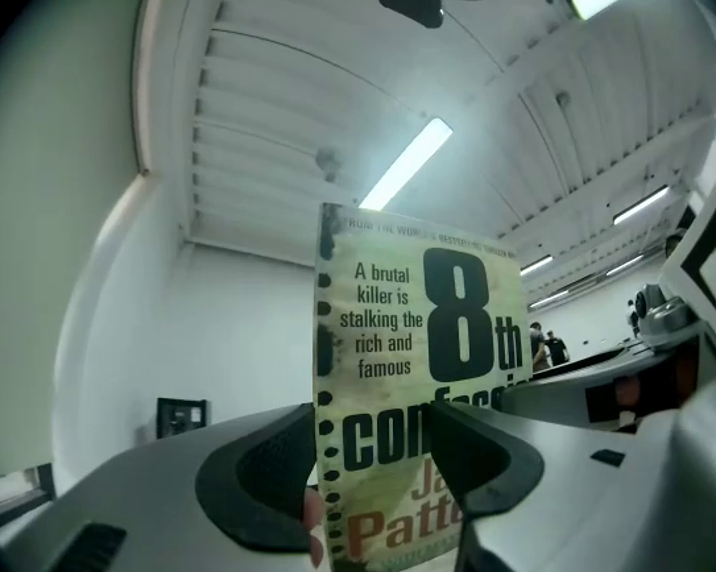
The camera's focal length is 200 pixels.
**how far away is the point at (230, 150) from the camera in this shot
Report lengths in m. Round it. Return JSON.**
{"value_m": 1.4}

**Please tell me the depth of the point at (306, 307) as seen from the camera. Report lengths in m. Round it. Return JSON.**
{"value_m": 2.4}

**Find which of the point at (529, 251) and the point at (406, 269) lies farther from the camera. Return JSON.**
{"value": "point at (529, 251)"}

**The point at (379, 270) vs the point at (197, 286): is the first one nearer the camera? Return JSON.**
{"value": true}

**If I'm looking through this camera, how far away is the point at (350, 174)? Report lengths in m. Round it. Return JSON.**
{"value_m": 1.7}

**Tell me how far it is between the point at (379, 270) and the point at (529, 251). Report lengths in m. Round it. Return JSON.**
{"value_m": 4.0}

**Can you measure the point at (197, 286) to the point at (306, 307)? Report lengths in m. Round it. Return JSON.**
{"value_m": 1.2}

